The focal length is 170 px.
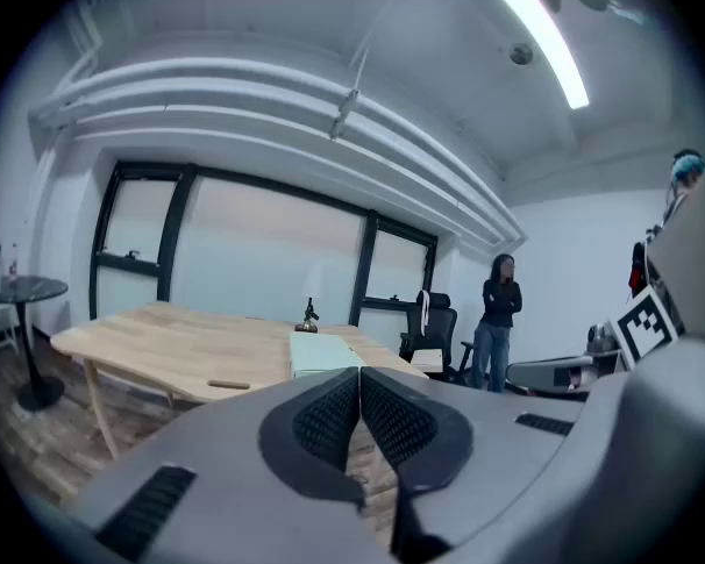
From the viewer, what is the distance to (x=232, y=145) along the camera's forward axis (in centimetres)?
88.0

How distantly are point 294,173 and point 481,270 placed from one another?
233.8 centimetres

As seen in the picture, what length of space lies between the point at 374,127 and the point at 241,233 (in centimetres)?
119.8

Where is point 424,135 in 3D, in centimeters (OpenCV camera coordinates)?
(41.5, -86.8, 81.6)

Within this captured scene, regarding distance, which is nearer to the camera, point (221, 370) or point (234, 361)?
point (221, 370)

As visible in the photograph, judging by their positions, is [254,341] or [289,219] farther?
[289,219]

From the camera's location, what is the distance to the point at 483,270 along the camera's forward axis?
78.61 inches

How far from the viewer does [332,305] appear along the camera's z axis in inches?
60.43

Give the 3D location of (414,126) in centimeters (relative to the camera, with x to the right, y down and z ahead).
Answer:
(35.2, -90.2, 78.5)

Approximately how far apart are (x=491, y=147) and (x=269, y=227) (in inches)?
109.60

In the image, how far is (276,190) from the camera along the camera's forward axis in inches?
50.61

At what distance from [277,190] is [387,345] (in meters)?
1.803

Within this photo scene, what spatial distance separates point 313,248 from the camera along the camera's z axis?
1450 millimetres

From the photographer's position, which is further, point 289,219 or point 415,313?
point 415,313

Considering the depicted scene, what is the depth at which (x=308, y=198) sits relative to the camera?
1387 mm

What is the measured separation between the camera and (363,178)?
48.94 inches

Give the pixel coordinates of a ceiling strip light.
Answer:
(545, 44)

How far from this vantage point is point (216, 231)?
1.151 meters
